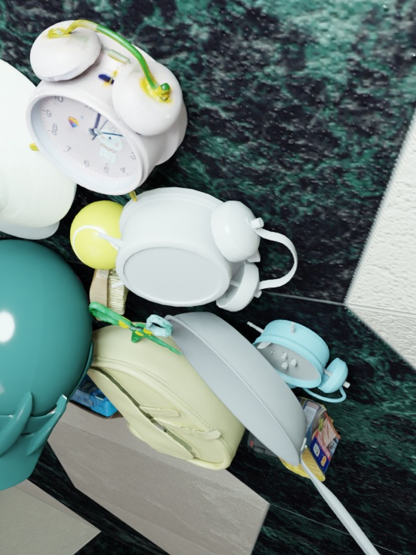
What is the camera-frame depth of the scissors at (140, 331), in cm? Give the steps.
Edge pixels: (89, 312), (178, 351)
Real span across the view ≈ 10.6 cm
Span in the image = sqrt((178 - 89)^2 + (351 - 312)^2) = 97 px
Focal length ≈ 710 px
Distance = focal length * real span / span in the image = 710 * 10.6 / 97 = 77.6 cm
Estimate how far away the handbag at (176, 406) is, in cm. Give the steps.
Edge pixels: (101, 328), (221, 469)
Real span across the view ≈ 23.6 cm
Span in the image = sqrt((221 - 101)^2 + (469 - 328)^2) = 185 px
Distance = focal length * real span / span in the image = 710 * 23.6 / 185 = 90.6 cm
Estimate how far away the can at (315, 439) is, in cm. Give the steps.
Edge pixels: (321, 404), (300, 476)
Real span across the view ≈ 8.7 cm
Span in the image = sqrt((321 - 300)^2 + (476 - 404)^2) = 75 px
Distance = focal length * real span / span in the image = 710 * 8.7 / 75 = 82.4 cm
